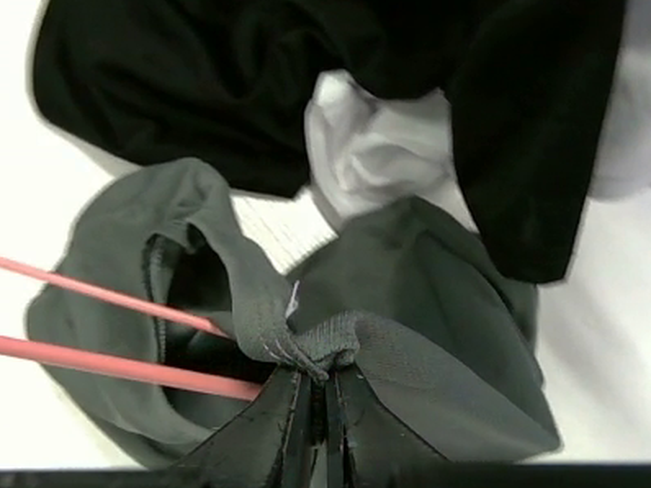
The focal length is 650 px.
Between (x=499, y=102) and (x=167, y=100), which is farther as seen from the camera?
(x=167, y=100)

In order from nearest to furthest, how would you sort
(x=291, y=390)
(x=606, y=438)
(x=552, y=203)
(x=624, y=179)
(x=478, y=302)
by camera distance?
(x=291, y=390) < (x=552, y=203) < (x=624, y=179) < (x=478, y=302) < (x=606, y=438)

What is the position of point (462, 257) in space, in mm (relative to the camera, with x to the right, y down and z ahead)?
(85, 9, 402)

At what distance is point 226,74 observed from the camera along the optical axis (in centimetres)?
43.3

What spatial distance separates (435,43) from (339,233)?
14.1 cm

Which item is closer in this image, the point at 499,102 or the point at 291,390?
the point at 291,390

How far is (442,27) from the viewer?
34.4cm

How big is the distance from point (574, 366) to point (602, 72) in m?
0.255

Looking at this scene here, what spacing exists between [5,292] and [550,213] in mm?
349

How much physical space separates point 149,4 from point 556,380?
37.6 centimetres

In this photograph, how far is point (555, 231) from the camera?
10.84 inches

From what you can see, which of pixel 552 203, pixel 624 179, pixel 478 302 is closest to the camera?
pixel 552 203

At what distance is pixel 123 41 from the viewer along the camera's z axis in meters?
0.443

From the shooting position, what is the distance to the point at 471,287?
0.391m

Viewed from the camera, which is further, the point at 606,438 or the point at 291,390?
the point at 606,438

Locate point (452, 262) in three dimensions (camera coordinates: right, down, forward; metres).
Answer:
(0.078, 0.012, 0.400)

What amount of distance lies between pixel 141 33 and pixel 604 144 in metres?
0.304

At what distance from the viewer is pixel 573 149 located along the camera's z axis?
0.253 m

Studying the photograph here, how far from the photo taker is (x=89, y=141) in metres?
0.453

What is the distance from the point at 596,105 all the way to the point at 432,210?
0.611ft

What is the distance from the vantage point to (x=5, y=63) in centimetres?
47.7

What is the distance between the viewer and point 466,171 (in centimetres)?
32.1

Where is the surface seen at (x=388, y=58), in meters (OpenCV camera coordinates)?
(0.040, -0.117, 0.412)
